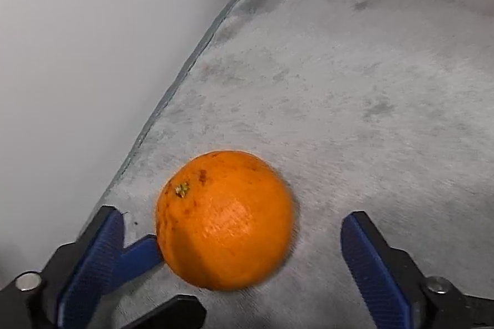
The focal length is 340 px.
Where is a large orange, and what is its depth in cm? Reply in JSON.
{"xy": [225, 215], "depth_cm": 14.2}
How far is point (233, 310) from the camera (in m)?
0.164
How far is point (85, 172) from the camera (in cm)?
26.0
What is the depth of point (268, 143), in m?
0.199
